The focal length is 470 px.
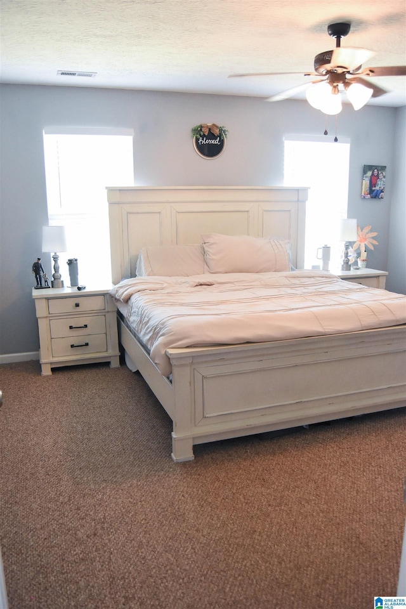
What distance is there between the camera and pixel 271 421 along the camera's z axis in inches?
102

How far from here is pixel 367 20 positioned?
2697mm

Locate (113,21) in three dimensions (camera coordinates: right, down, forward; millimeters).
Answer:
(-501, -1589, 2646)

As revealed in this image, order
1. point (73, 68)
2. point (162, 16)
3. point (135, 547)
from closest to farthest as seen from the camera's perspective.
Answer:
point (135, 547) < point (162, 16) < point (73, 68)

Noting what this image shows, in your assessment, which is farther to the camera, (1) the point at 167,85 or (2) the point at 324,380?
(1) the point at 167,85

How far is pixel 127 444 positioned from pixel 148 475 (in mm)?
363

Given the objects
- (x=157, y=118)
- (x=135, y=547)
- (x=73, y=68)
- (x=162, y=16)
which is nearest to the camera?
(x=135, y=547)

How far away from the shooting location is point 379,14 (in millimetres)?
2588

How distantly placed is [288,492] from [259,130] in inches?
140

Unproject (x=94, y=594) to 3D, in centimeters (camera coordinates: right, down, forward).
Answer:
(-37, 100, 162)

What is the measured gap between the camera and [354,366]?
2762 millimetres

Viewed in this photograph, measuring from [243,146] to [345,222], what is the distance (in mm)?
1237

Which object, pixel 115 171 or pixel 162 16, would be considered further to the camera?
pixel 115 171

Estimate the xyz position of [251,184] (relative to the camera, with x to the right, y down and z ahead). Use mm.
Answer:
(481, -1192, 4668)

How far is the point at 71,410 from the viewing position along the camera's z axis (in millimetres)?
3156

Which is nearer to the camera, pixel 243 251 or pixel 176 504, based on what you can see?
pixel 176 504

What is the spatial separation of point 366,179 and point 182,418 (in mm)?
3821

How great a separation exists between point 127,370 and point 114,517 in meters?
1.96

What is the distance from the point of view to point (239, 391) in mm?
2518

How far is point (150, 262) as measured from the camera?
13.1 ft

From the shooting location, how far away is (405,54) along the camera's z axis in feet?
10.9

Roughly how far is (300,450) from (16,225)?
9.85 feet

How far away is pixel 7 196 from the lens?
401 centimetres
